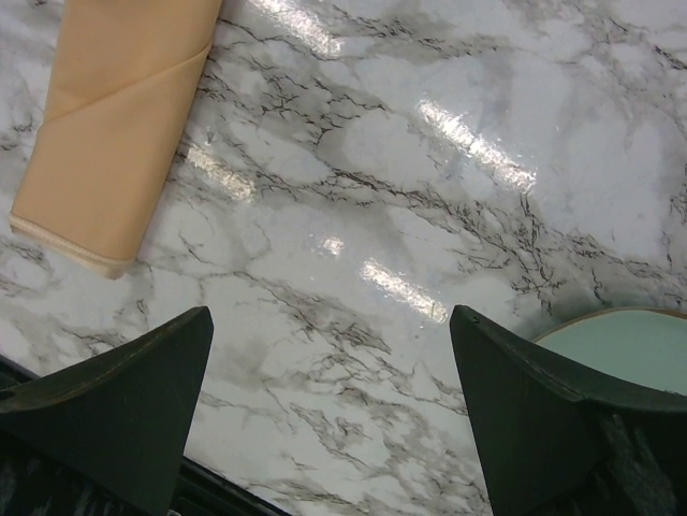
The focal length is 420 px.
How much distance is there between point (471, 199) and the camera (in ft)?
0.938

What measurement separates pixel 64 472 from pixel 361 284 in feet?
0.823

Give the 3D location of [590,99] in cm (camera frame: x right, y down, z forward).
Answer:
(15.1, -9.9, 25.8)

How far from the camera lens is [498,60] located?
0.839ft

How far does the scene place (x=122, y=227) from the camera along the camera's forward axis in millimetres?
293

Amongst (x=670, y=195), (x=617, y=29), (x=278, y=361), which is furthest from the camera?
(x=278, y=361)

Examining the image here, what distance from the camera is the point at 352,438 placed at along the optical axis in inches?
14.41

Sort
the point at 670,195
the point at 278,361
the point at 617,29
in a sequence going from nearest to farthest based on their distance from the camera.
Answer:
the point at 617,29, the point at 670,195, the point at 278,361

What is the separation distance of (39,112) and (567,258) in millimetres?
385

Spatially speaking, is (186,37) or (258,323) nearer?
(186,37)

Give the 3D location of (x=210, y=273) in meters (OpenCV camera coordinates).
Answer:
(-0.104, 0.010, 0.323)

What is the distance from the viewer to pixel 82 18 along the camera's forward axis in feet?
0.817

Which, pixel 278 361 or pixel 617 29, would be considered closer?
pixel 617 29

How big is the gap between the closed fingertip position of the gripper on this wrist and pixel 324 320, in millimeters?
182

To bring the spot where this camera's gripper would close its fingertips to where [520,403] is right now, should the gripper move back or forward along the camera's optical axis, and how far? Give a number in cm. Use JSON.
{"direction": "back", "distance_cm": 5.8}

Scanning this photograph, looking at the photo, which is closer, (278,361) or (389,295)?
(389,295)

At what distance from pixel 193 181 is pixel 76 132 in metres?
0.077

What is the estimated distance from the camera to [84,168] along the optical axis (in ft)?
0.919

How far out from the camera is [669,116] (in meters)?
0.258

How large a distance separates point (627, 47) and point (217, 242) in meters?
0.294

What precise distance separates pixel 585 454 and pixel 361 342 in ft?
0.885

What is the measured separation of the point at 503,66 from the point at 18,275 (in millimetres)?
397

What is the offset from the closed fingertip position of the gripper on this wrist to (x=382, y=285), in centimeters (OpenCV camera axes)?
(3.3, -0.1, 16.5)

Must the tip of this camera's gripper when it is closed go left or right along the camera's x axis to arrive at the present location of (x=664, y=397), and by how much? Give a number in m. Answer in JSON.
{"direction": "right", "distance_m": 0.060}

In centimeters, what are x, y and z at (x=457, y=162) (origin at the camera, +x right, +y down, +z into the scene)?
(7.4, -6.4, 27.9)

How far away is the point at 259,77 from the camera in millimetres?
271

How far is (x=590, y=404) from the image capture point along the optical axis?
6.5 centimetres
